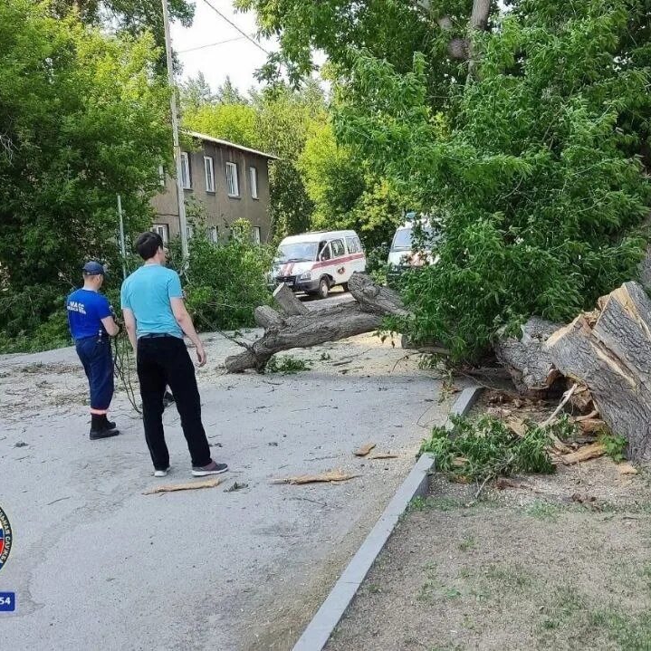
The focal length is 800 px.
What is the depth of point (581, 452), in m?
5.96
